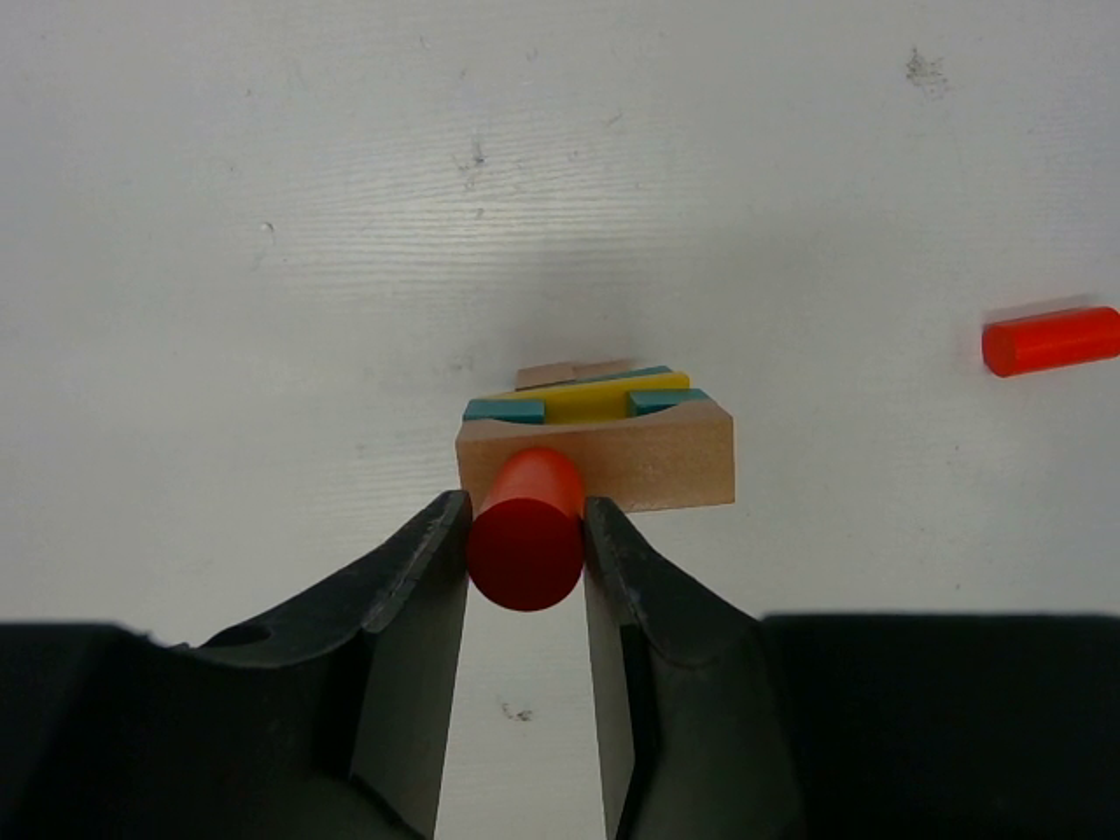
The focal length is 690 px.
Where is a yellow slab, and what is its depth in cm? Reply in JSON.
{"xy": [581, 401], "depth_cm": 22.7}
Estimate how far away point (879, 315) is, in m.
0.312
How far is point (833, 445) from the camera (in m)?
0.326
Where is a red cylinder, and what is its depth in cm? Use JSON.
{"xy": [1075, 336], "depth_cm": 29.4}
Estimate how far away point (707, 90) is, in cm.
28.7
